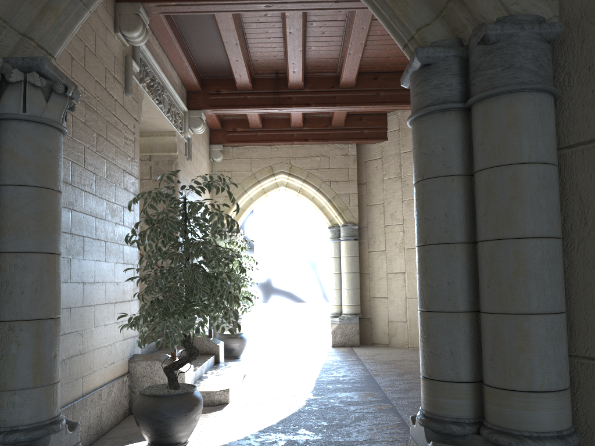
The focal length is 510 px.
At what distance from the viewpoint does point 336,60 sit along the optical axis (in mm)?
5602

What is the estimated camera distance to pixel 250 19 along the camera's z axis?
4689mm

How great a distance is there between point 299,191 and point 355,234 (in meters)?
1.06

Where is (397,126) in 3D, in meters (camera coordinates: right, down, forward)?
(1.42, -1.71, 7.27)

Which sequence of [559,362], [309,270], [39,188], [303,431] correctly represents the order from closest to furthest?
[559,362], [39,188], [303,431], [309,270]

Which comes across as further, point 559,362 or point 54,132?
point 54,132

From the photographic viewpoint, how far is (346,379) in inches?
193

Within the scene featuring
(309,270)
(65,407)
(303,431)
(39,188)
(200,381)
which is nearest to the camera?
(39,188)

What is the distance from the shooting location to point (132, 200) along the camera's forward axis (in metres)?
3.06

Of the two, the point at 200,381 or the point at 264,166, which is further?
the point at 264,166

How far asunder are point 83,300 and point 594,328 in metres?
2.59

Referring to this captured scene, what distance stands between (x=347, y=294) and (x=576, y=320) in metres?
5.72

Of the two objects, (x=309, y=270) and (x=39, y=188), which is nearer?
(x=39, y=188)

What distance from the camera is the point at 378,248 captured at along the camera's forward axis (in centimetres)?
744

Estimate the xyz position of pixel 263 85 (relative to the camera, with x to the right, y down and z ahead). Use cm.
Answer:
(-39, -186, 593)

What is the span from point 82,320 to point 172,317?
0.58 metres

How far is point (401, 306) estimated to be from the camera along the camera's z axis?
7134 millimetres

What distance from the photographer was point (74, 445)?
1955 millimetres

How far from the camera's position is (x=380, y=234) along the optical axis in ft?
24.4

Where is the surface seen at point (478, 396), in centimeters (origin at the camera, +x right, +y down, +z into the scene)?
(60, 50, 171)

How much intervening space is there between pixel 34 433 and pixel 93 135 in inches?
79.8

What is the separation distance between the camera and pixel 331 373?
17.1 feet

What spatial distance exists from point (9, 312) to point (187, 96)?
4636 mm
